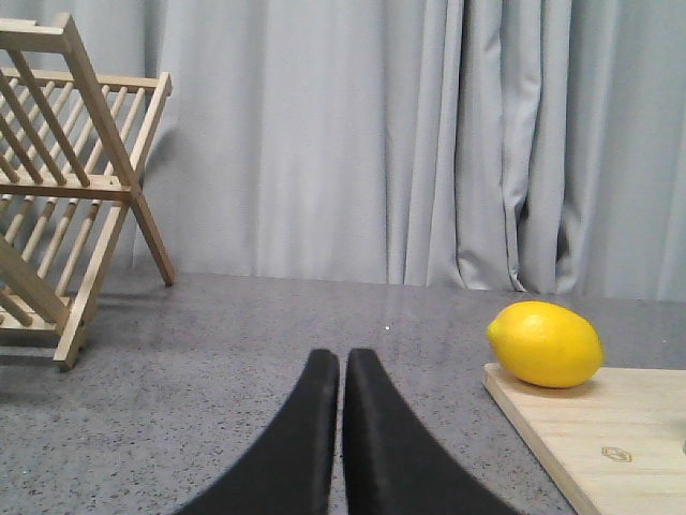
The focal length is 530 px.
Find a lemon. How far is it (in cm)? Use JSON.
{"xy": [549, 346], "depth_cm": 38.9}
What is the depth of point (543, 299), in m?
0.76
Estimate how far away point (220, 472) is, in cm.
31.7
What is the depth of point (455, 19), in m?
0.72
